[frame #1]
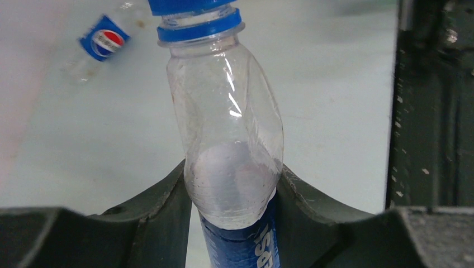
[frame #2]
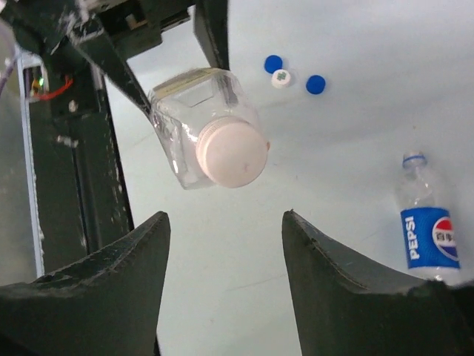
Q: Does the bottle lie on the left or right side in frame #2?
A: Right
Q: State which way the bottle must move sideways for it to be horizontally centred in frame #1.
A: Right
